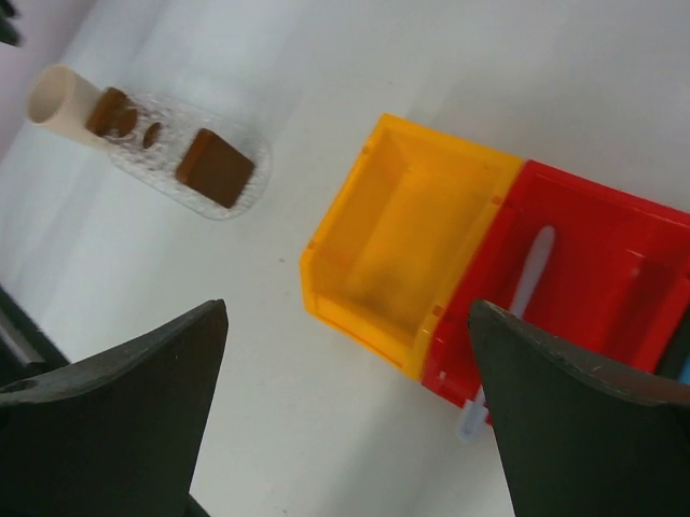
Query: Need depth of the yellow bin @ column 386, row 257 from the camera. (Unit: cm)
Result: approx. 39.5 cm
